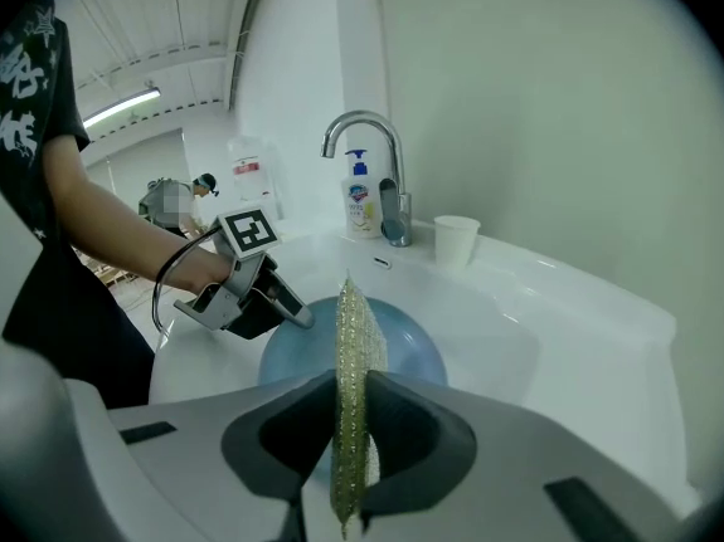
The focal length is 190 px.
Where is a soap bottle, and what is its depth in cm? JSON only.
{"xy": [362, 189], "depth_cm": 38.5}
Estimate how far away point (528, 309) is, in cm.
21.1
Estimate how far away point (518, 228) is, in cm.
35.2
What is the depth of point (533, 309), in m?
0.209
